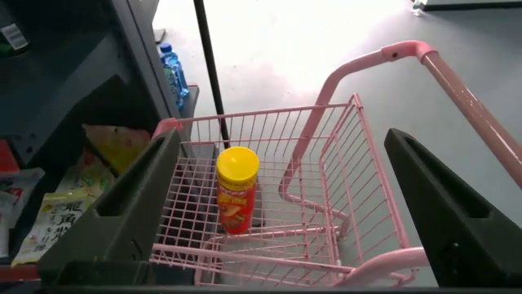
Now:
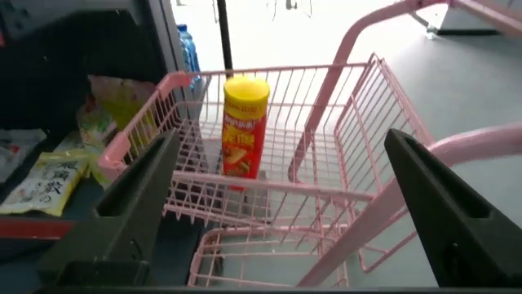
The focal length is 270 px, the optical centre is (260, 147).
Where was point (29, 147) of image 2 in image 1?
[31, 187]
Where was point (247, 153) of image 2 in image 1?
[241, 208]
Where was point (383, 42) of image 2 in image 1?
[370, 20]
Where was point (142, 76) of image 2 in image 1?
[134, 120]
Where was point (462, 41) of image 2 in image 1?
[448, 17]
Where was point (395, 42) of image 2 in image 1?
[381, 21]
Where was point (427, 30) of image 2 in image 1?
[414, 6]
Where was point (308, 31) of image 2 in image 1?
[294, 11]
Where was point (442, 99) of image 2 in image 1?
[426, 83]
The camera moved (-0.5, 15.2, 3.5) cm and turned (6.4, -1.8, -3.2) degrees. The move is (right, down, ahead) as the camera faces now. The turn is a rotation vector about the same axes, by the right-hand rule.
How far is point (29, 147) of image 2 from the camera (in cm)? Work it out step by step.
Match in image 1: (31, 187)
Lens distortion: small
Without the rotation = (31, 187) rotated by (-6.4, 1.8, 3.2) degrees = (38, 204)
Parallax in y = 204 − 147 = 57 px
Pixels from centre = 204 − 147 = 57 px
Depth = (focal length × move down − pixels from centre × move ahead) ÷ parallax = (270 × 15.2 − 57 × 3.5) ÷ 57 = (4104 − 199.5) ÷ 57 = 3904.5 ÷ 57 = 68.5 cm
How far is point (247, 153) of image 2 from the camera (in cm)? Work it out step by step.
Match in image 1: (241, 208)
Lens distortion: small
Without the rotation = (241, 208) rotated by (-6.4, 1.8, 3.2) degrees = (245, 240)
Parallax in y = 240 − 153 = 87 px
Pixels from centre = 240 − 147 = 93 px
Depth = (focal length × move down − pixels from centre × move ahead) ÷ parallax = (270 × 15.2 − 93 × 3.5) ÷ 87 = (4104 − 325.5) ÷ 87 = 3778.5 ÷ 87 = 43.4 cm
